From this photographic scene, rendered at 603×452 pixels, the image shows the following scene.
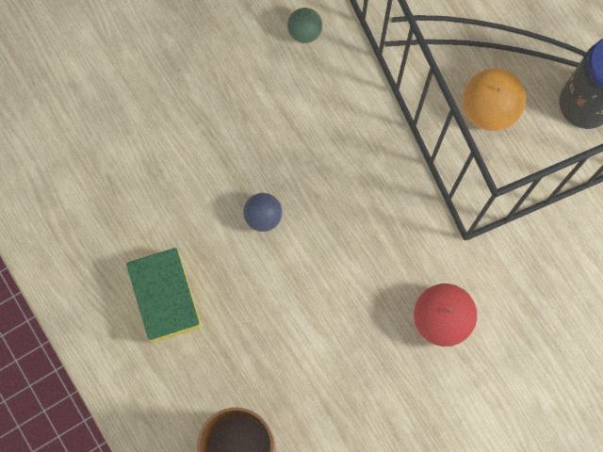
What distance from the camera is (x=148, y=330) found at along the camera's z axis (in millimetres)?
1261

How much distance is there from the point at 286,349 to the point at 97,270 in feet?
0.740

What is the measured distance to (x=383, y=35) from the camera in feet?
4.220

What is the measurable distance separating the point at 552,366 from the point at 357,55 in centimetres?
41.1

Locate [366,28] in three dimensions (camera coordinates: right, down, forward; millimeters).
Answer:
(74, -225, 1361)

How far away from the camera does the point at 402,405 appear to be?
1.280m

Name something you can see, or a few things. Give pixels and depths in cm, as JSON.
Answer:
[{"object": "ball", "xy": [262, 212], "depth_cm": 128.1}]

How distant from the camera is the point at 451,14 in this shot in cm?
137.3

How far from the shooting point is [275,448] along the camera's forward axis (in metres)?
1.259

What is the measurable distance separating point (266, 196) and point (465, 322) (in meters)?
0.252

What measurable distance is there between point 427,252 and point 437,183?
0.258 ft

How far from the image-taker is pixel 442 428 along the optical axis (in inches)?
50.19

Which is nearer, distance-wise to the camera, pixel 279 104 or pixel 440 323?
pixel 440 323

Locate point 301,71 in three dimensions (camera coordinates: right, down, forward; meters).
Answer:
(-0.001, -0.176, 1.359)

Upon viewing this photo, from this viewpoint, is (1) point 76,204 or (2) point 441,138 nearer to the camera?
(2) point 441,138

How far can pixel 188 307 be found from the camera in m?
1.267

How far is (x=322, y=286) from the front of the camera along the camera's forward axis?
1.307 m
